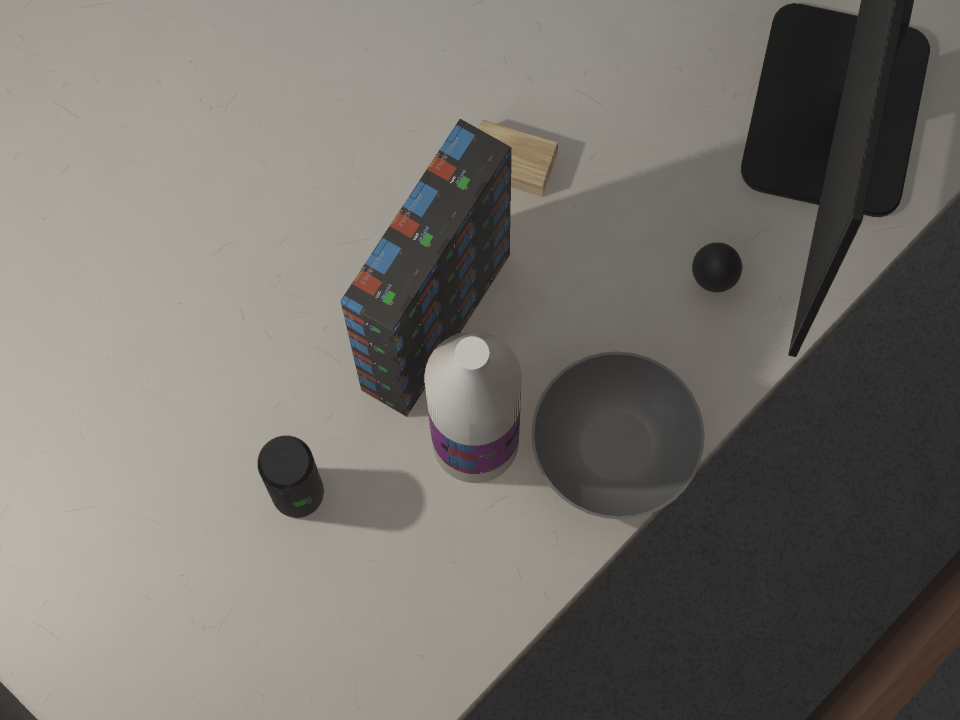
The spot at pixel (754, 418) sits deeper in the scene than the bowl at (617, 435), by 0.8 meters.
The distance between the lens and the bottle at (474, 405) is 1.8 meters.
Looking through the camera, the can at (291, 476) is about 2.0 meters away.
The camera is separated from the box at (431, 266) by 1.8 meters.
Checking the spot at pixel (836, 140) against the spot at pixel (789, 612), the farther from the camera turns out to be the spot at pixel (789, 612).
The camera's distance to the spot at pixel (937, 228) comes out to 3.0 meters.
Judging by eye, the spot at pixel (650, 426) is 2.1 meters from the camera.
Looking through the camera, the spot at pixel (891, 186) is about 2.2 meters away.
